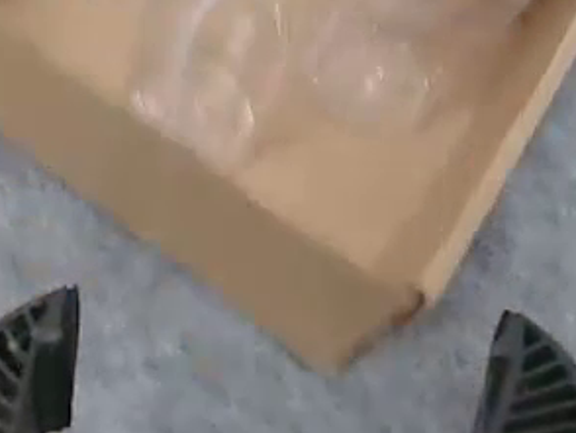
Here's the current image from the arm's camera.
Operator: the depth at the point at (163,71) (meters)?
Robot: about 0.287 meters
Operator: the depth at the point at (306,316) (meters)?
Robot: about 0.232 meters
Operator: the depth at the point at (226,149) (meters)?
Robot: about 0.282 meters
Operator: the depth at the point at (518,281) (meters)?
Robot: about 0.274 meters
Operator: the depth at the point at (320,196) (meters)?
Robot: about 0.286 meters
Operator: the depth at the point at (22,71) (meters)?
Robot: about 0.222 meters
